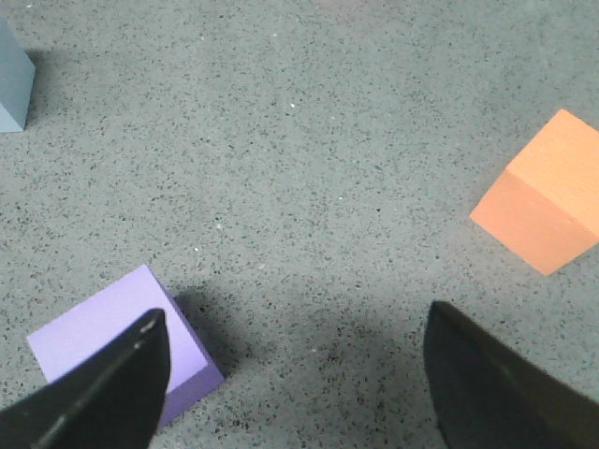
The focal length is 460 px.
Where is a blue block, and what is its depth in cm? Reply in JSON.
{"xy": [17, 70], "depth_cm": 33.1}
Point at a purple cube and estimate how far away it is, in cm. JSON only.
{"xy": [81, 331], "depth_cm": 21.3}
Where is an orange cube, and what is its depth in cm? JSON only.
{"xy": [539, 208], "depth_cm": 25.7}
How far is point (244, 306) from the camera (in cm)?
28.1
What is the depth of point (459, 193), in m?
0.320
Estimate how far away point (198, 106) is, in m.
0.347
